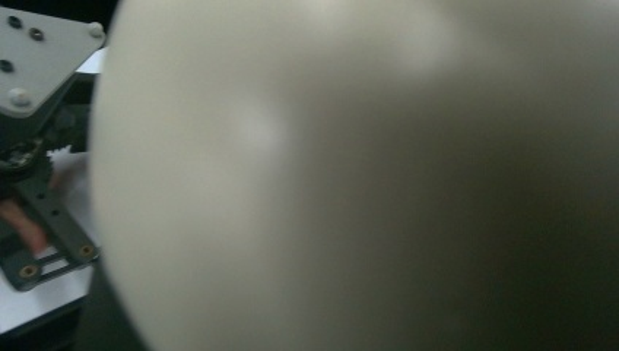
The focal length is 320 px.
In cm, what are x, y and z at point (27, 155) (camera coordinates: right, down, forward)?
(-13.7, -1.0, 15.3)

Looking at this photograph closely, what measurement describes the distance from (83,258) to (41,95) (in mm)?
77

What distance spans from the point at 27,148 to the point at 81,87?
4.8 cm

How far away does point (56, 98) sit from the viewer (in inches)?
5.27

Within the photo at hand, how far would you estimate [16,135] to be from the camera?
5.25 inches

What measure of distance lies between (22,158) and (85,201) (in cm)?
8.4

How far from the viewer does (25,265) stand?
0.468ft

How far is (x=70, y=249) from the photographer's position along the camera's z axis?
15.1 cm

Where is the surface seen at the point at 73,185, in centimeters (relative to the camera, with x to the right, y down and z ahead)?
(-17.6, 0.7, 23.5)

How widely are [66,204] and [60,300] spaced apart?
7.3 centimetres

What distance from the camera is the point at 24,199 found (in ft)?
0.490

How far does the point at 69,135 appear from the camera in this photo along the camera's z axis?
0.178m

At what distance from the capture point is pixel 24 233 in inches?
5.71

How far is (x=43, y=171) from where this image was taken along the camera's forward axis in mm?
159

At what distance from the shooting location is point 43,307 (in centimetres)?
18.4

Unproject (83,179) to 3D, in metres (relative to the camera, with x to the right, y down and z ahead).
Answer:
(-0.170, 0.002, 0.238)
